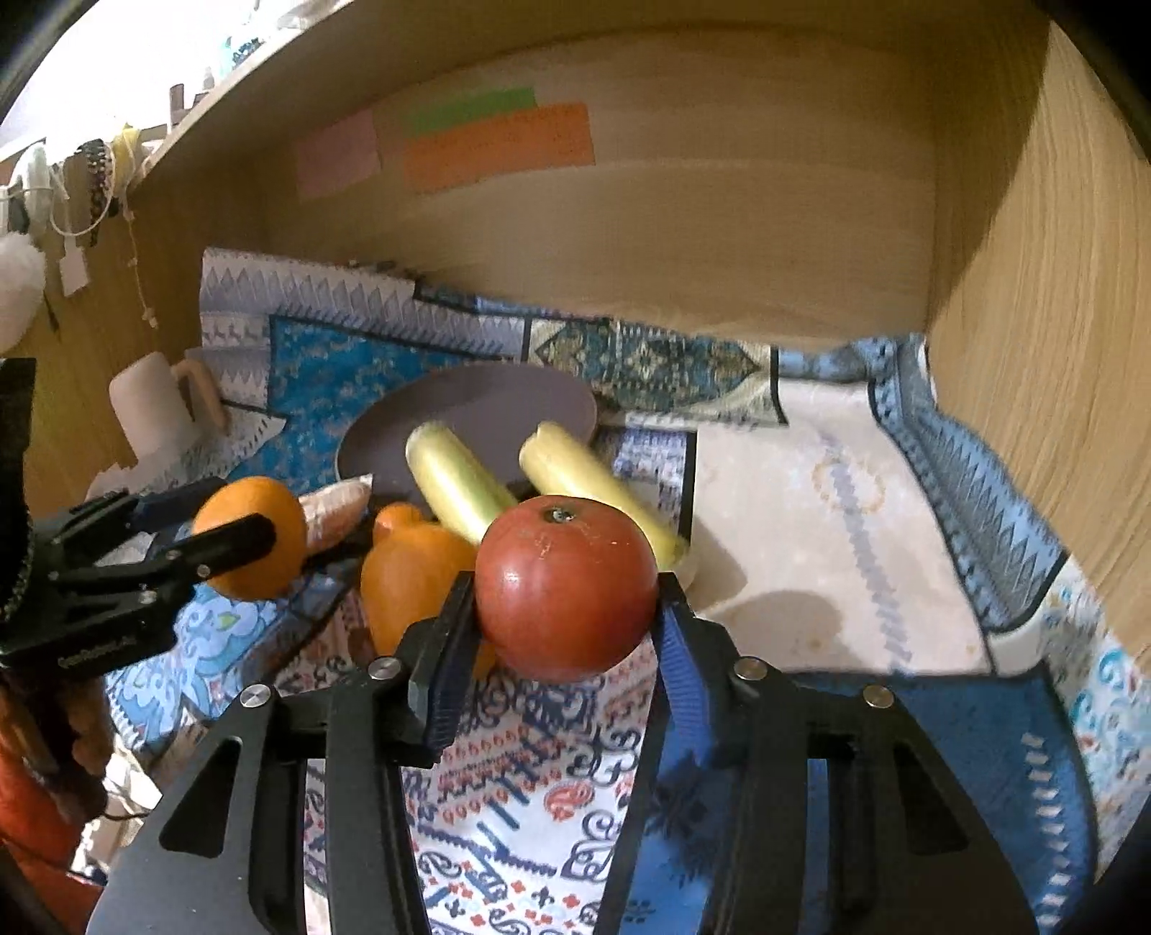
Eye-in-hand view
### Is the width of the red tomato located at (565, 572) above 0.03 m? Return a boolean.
True

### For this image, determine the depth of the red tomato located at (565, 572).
Approx. 9.2 cm.

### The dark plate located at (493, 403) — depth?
Approx. 36.3 cm.

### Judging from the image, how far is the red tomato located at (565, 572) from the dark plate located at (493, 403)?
Approx. 28.9 cm.

